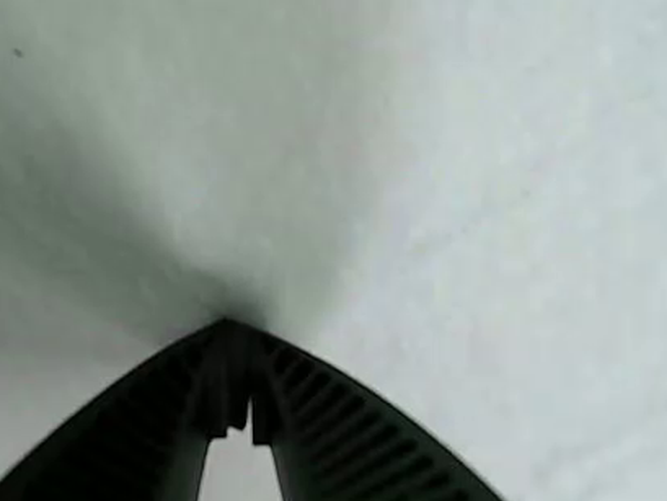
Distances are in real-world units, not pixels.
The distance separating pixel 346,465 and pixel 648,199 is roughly 8.1 centimetres.
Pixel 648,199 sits 13.9 centimetres from the camera.
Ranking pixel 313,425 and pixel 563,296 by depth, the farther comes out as pixel 563,296.
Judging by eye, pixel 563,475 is 18.0 centimetres from the camera.
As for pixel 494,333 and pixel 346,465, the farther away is pixel 494,333.
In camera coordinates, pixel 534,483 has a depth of 18.1 centimetres.
